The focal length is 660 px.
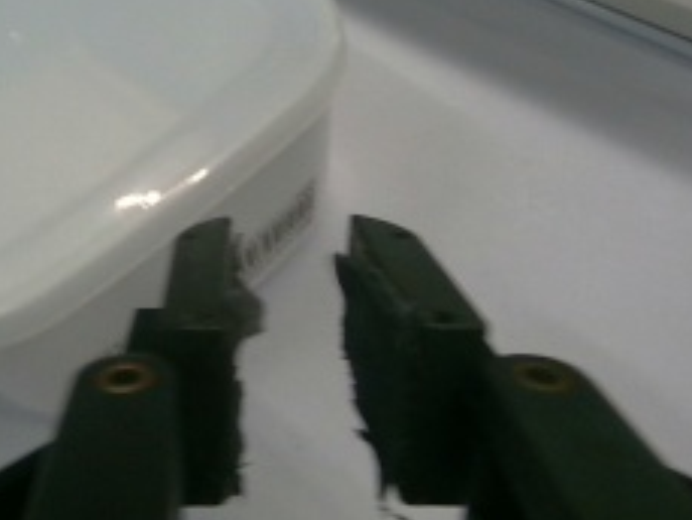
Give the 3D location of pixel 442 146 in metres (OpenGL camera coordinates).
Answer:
(0.028, 0.034, -0.203)

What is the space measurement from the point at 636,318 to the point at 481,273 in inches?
1.47

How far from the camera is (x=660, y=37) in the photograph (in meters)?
0.220

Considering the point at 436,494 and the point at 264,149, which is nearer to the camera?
the point at 436,494

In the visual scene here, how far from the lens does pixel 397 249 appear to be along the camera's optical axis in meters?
0.096

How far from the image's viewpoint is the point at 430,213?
19.1 cm

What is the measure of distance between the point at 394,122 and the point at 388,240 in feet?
0.377

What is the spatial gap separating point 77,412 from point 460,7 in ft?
0.686

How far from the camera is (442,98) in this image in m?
0.212

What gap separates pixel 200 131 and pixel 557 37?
0.477 ft

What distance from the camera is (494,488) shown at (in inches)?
2.94

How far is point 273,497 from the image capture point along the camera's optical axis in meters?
0.151

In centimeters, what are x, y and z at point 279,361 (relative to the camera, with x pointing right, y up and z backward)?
(-1.7, -2.6, -16.8)

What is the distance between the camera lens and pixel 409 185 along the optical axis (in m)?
0.195

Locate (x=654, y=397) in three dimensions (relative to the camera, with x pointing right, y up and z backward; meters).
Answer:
(0.070, -0.031, -0.166)

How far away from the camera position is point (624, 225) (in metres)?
0.190

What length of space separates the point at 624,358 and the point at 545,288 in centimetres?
2.4

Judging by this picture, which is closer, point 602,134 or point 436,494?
point 436,494

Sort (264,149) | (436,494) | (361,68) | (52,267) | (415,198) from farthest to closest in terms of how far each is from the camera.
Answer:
(361,68) → (415,198) → (264,149) → (52,267) → (436,494)

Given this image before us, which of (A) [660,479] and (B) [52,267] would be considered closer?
(A) [660,479]

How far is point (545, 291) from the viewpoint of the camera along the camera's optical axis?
0.179m

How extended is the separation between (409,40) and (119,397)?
0.612 ft

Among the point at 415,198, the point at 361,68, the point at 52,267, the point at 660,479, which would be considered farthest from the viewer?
the point at 361,68
